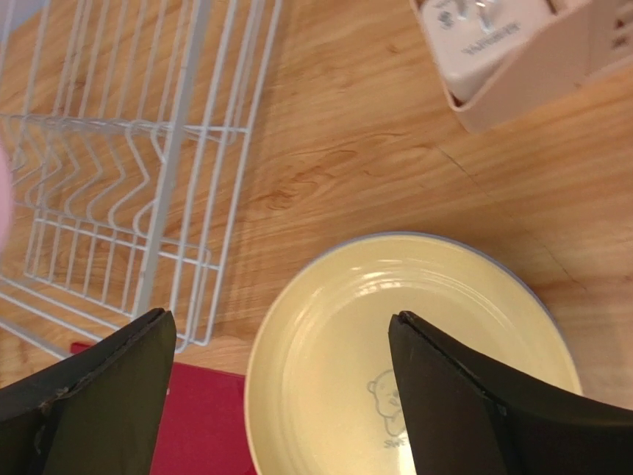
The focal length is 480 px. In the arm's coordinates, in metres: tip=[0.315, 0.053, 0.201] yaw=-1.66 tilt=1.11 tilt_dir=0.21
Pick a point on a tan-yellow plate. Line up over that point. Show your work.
Tan-yellow plate: at (327, 434)
Spot straight below the gripper: (431, 325)
Offset right in the picture ~ -0.072 m
Offset up in the picture ~ -0.075 m
Picture right, in the arm's axes = (cos(yaw), sin(yaw)) = (cos(-1.66), sin(-1.66)) = (-0.089, -0.996)
Picture up, in the arm's axes = (-sin(yaw), cos(yaw)) = (0.996, -0.089)
Move = offset right * picture right + offset up * picture up = -0.072 * (-0.089, -0.996) + (-0.075) * (0.996, -0.089) = (-0.068, 0.078) m
Target = tip + move = (0.315, 0.053) + (-0.068, 0.078) = (0.247, 0.131) m
Distance to move = sqrt((-0.068)**2 + 0.078**2) = 0.103 m
Lined up before the move (within 0.02 m)? 0.103 >= 0.02, so no
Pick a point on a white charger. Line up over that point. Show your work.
White charger: at (474, 30)
Spot straight below the gripper: (431, 325)
Offset right in the picture ~ 0.048 m
Offset up in the picture ~ 0.152 m
Picture right, in the arm's axes = (cos(yaw), sin(yaw)) = (cos(-1.66), sin(-1.66)) = (-0.089, -0.996)
Picture up, in the arm's axes = (-sin(yaw), cos(yaw)) = (0.996, -0.089)
Move = offset right * picture right + offset up * picture up = 0.048 * (-0.089, -0.996) + 0.152 * (0.996, -0.089) = (0.147, -0.061) m
Target = tip + move = (0.315, 0.053) + (0.147, -0.061) = (0.462, -0.008) m
Distance to move = sqrt(0.147**2 + (-0.061)**2) = 0.159 m
Lined up before the move (within 0.02 m)? 0.159 >= 0.02, so no
